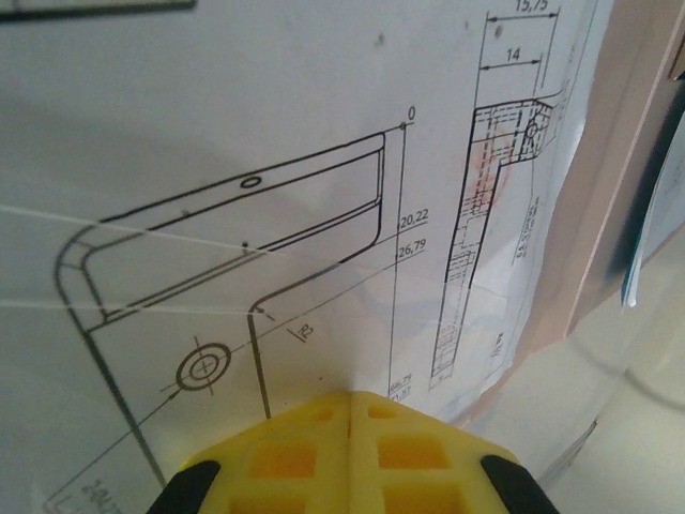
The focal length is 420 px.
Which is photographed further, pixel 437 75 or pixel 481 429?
pixel 481 429

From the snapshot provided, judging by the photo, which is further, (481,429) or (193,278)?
(481,429)

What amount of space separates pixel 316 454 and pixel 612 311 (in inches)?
10.64

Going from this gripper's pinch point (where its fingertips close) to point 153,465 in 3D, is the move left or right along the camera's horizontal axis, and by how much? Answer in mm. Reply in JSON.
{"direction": "left", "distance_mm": 35}

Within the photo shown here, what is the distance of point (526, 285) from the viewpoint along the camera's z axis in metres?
0.13

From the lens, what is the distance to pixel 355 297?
0.08 m

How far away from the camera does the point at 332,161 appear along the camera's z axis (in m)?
0.07

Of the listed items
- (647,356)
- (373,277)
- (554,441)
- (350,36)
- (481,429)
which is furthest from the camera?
(647,356)

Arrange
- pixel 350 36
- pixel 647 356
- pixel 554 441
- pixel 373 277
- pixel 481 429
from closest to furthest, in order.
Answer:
pixel 350 36, pixel 373 277, pixel 481 429, pixel 554 441, pixel 647 356

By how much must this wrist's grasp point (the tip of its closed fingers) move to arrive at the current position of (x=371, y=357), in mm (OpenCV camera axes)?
(5, -12, 1)

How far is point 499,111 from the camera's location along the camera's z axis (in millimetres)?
86

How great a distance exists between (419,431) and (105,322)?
5.2cm

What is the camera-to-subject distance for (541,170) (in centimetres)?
10.5

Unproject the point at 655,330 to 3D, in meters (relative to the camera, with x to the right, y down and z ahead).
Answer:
(0.378, 0.090, 0.504)

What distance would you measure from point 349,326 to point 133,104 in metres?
0.06

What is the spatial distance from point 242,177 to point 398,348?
58 mm

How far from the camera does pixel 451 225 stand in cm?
9.3

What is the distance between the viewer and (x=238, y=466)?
6.2cm

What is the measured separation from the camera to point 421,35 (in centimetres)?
6.5

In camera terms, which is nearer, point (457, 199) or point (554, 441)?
point (457, 199)

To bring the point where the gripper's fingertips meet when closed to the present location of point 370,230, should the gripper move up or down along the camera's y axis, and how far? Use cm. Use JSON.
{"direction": "up", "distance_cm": 4.0}

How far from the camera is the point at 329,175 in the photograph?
6.7 cm

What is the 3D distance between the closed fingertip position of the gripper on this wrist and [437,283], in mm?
36

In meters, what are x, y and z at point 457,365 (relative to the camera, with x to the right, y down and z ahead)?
(0.033, 0.032, 0.121)

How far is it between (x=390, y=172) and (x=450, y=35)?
24 millimetres

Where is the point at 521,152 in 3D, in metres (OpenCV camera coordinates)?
(0.041, -0.024, 0.097)

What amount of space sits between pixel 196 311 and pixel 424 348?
61 mm
